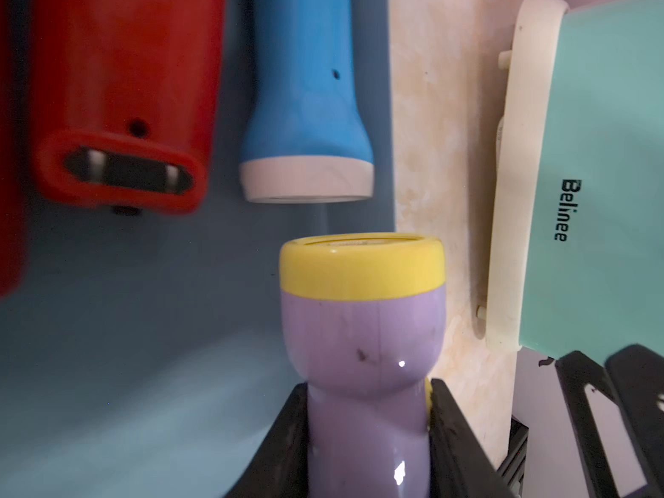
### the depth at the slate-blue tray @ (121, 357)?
That's 10.5 centimetres.

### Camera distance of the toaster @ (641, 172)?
16.2 centimetres.

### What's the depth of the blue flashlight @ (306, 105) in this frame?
I'd estimate 9.5 centimetres.

